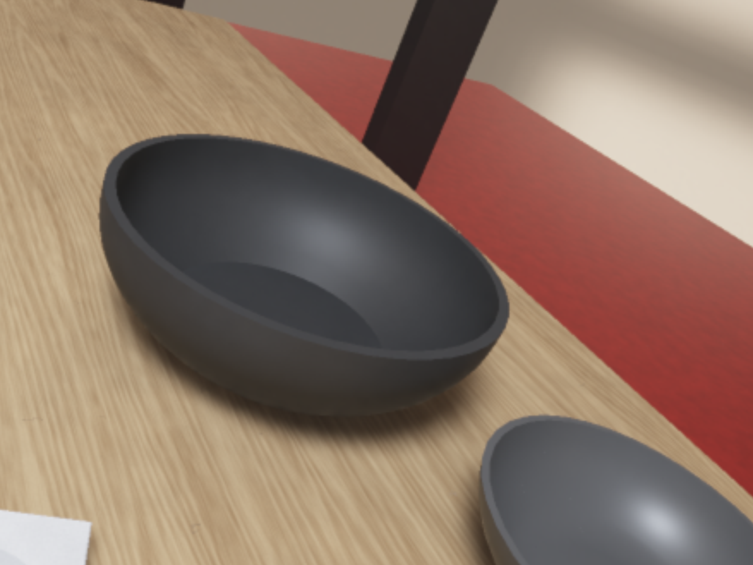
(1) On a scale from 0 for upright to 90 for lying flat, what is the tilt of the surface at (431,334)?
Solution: 41°
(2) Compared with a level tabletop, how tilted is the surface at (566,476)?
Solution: 49°
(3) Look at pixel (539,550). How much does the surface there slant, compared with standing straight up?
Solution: 90°
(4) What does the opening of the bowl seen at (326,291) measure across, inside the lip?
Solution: 172 millimetres
